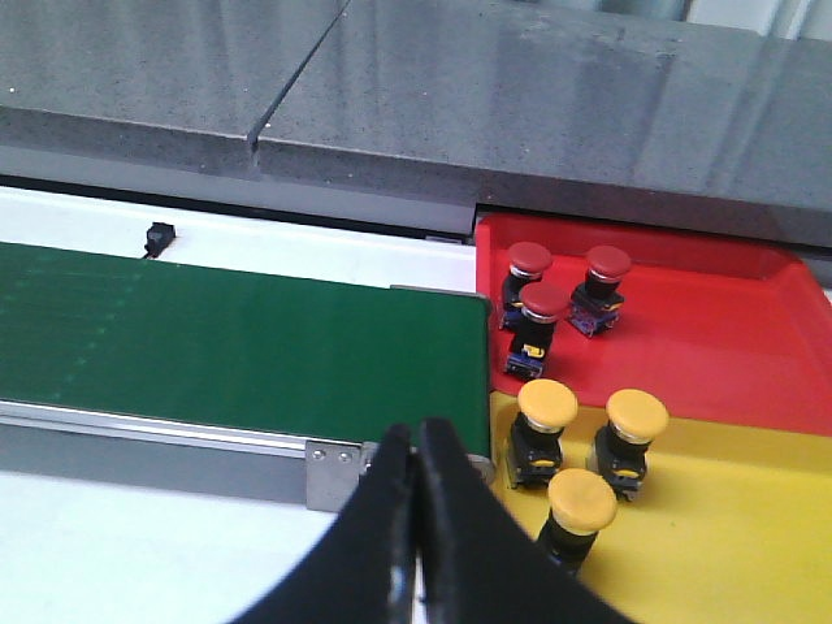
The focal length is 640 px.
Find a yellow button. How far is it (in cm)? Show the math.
Pixel: (547, 402)
Opposite edges: (522, 390), (575, 416)
Size in pixels = √((575 - 522)² + (416 - 390)²) = 59 px
Physical size ≈ 3.7 cm
Depth = focal length · physical size / size in pixels = 640 · 3.7 / 59 = 40.1 cm
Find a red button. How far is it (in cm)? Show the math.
Pixel: (529, 256)
Opposite edges: (510, 258), (551, 258)
Size in pixels = 551 - 510 = 41 px
Physical size ≈ 3.5 cm
Depth = focal length · physical size / size in pixels = 640 · 3.5 / 41 = 54.6 cm
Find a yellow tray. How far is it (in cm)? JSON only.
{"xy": [723, 540], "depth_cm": 42.5}
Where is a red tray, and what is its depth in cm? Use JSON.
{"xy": [723, 330], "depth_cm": 59.2}
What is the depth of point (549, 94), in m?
0.77
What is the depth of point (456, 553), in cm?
7.3
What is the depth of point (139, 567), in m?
0.38
